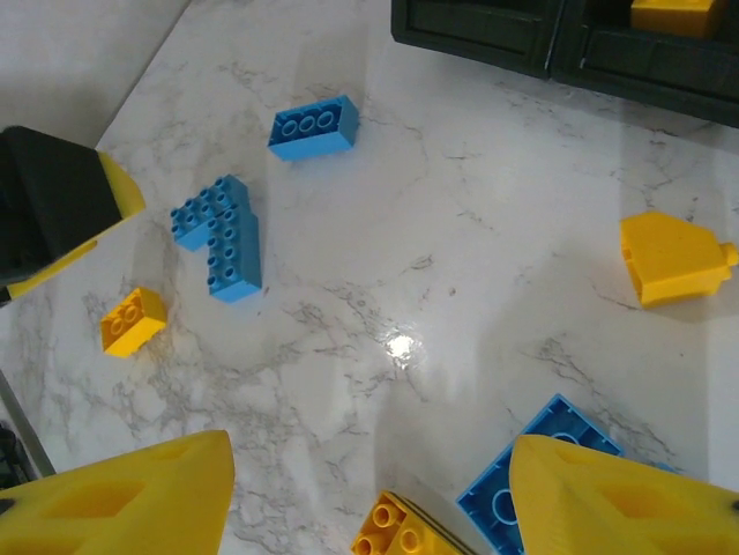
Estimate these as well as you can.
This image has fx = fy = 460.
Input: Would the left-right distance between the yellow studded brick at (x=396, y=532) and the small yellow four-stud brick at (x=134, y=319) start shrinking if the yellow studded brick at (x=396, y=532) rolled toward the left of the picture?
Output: yes
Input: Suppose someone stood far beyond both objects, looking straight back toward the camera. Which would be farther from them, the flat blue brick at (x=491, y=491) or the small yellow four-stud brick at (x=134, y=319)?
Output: the flat blue brick
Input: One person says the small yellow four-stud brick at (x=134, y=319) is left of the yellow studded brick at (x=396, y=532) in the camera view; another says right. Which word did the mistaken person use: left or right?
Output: right
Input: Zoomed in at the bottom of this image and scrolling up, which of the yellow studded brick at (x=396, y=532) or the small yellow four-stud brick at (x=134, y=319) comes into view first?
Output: the yellow studded brick
